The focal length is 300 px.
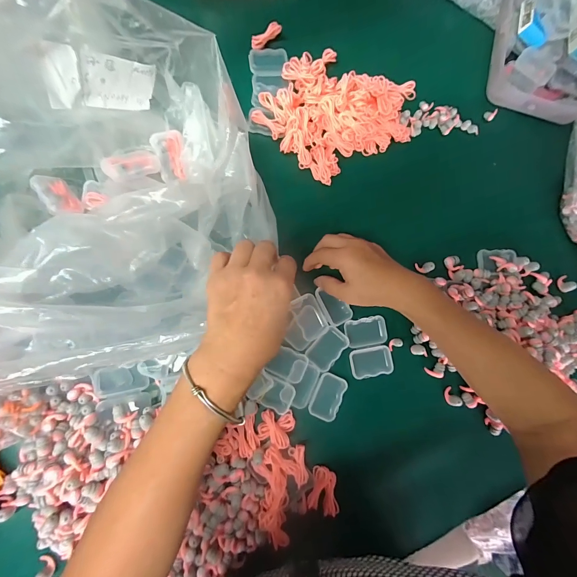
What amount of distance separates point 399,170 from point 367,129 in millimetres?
88

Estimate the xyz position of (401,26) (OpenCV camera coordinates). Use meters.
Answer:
(0.198, -0.458, 0.529)

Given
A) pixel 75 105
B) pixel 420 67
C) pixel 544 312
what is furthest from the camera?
pixel 420 67

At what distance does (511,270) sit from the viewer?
1.395 ft

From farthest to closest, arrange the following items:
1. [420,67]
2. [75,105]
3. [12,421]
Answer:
[420,67] > [12,421] > [75,105]

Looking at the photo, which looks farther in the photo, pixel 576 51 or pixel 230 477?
pixel 576 51

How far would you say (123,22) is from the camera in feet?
0.913

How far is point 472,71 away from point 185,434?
675 millimetres

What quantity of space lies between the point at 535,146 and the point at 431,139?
15.4 cm

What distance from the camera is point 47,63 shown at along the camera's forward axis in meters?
0.258

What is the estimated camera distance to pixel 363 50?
557mm

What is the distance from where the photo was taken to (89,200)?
1.175ft

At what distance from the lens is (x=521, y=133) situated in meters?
0.458

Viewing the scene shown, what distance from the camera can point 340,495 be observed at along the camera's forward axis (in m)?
0.408

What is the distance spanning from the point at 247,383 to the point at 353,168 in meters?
0.365

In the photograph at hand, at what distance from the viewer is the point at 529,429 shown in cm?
27.7

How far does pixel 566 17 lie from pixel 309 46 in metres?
0.391

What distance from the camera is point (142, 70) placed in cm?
30.3

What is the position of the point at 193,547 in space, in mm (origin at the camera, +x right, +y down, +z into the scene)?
(-108, 294, 342)

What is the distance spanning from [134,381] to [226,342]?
0.676ft

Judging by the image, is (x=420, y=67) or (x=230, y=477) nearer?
(x=230, y=477)

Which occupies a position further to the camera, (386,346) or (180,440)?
(386,346)

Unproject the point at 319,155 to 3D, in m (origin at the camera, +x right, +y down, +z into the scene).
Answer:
(0.042, -0.180, 0.408)
